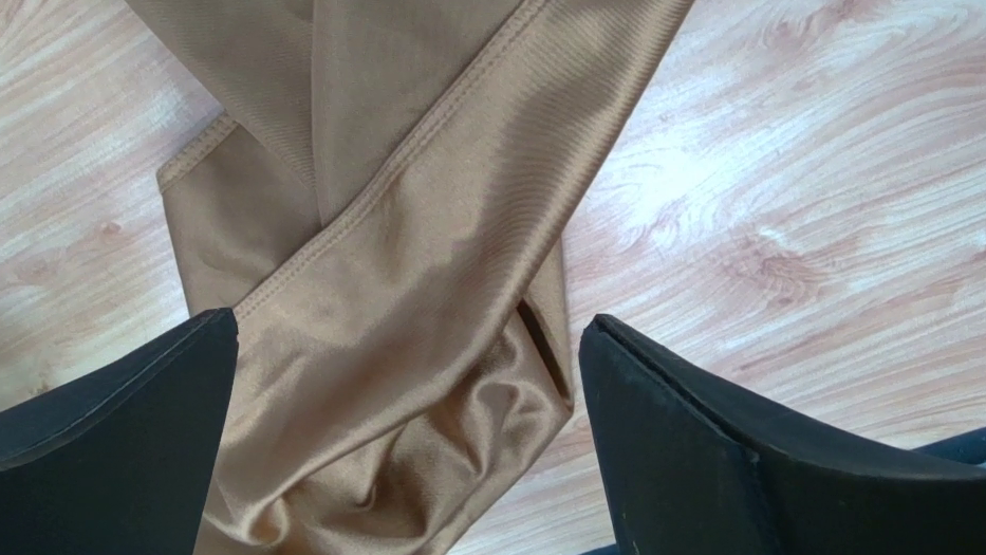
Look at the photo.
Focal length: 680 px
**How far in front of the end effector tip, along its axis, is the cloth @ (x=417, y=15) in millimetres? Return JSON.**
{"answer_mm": 154}

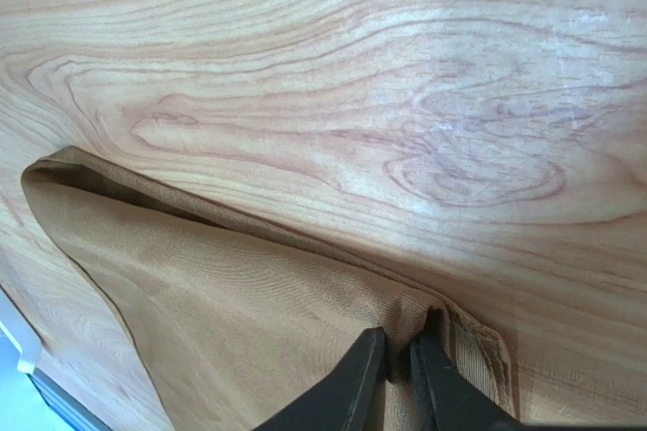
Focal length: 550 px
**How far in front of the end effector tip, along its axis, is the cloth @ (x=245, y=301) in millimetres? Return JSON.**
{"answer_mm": 46}

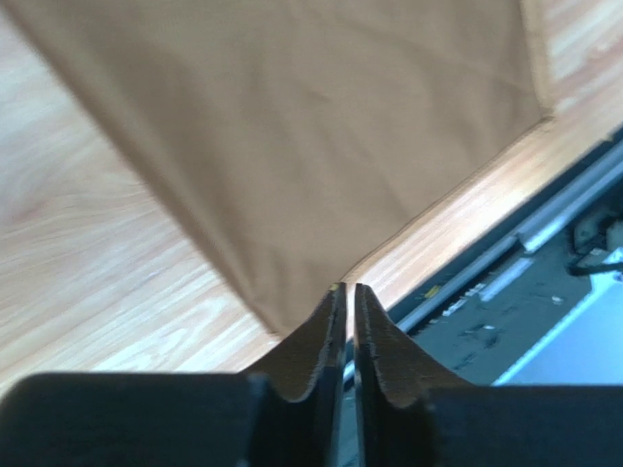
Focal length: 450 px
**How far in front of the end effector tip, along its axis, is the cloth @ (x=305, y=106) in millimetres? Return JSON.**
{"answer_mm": 111}

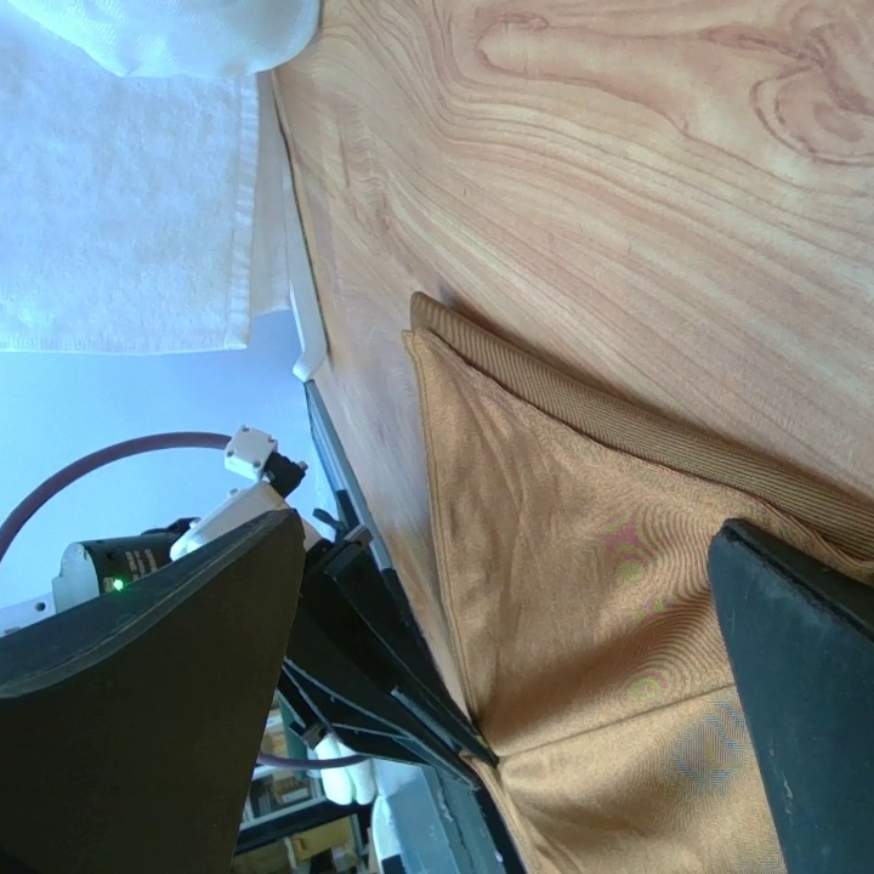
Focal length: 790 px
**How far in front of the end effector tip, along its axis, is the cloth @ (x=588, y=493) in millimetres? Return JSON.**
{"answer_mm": 39}

